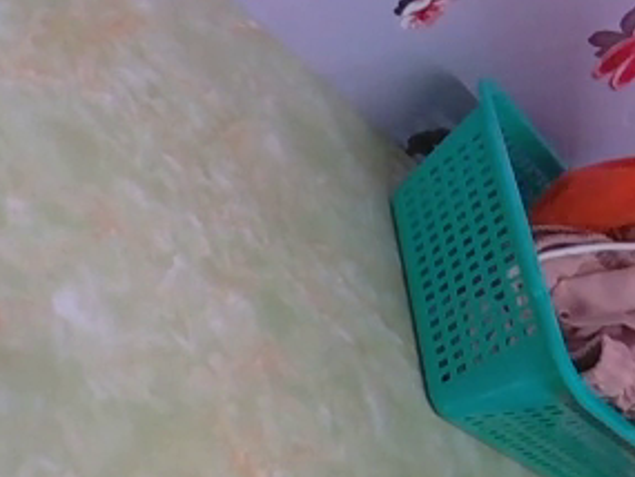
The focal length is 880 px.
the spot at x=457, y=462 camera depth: 0.582 m
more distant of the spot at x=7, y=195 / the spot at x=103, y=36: the spot at x=103, y=36
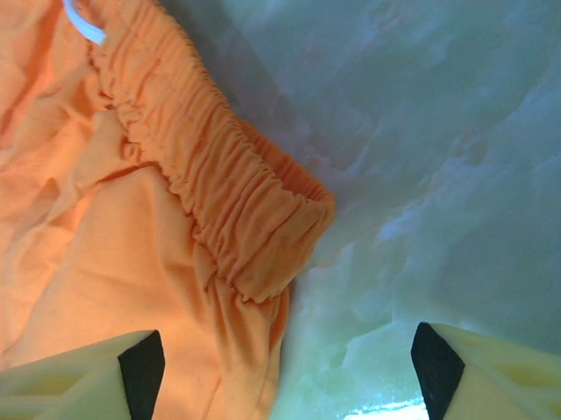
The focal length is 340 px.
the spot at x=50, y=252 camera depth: 0.159 m
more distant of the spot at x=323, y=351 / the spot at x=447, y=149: the spot at x=323, y=351
